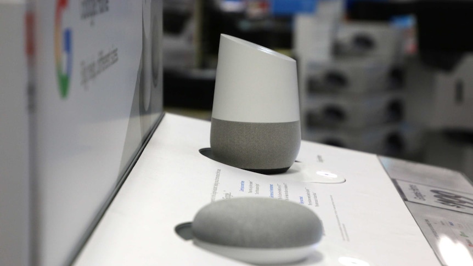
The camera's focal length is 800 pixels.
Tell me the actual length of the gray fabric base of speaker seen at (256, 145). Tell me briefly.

That's around 92 mm.

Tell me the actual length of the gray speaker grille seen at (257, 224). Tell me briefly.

That's around 102 mm.

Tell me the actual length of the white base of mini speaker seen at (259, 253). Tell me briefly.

That's around 93 mm.

